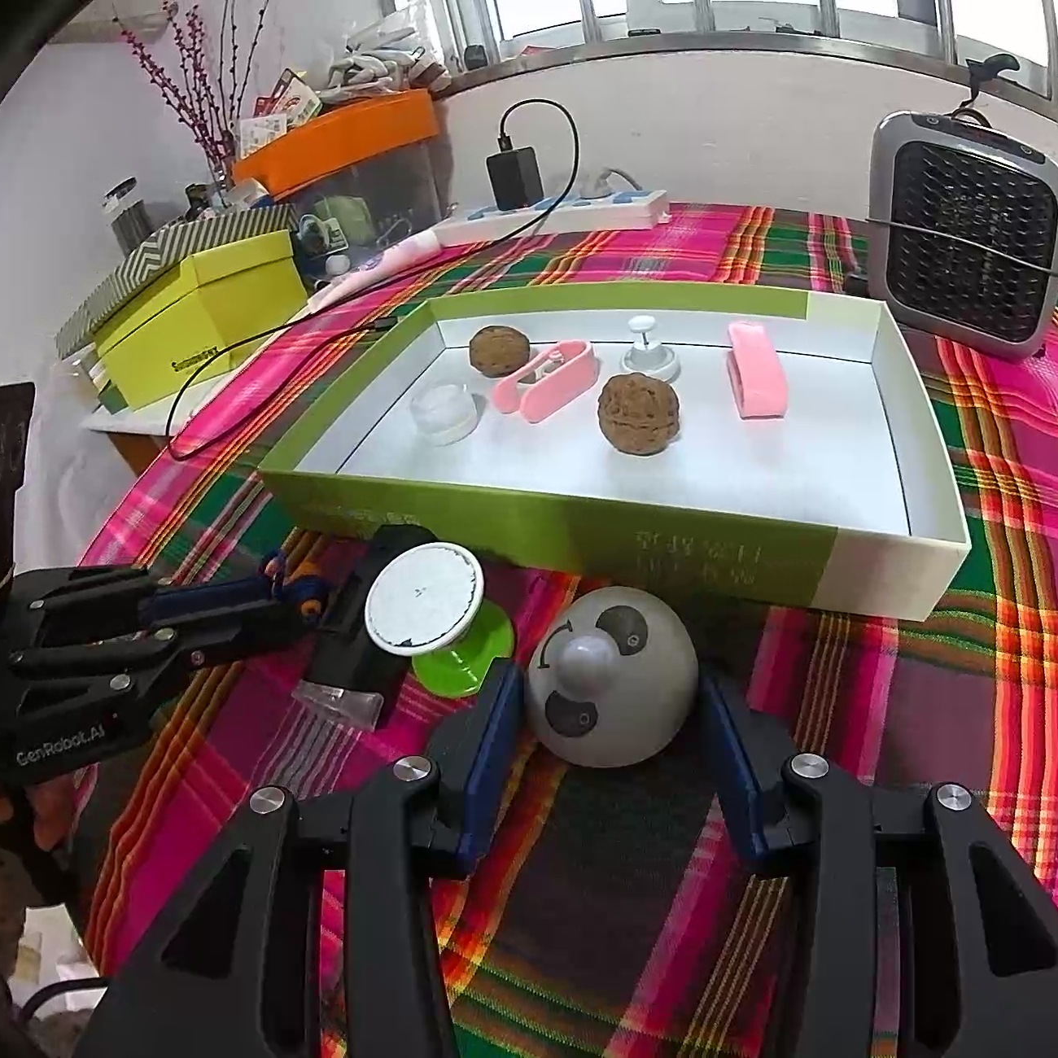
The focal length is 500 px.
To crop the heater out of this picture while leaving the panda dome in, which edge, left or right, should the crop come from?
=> right
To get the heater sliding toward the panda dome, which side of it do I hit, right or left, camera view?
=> right
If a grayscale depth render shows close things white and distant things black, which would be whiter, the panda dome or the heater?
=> the panda dome
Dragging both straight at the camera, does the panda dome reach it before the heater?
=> yes
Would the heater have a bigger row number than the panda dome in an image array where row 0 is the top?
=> no
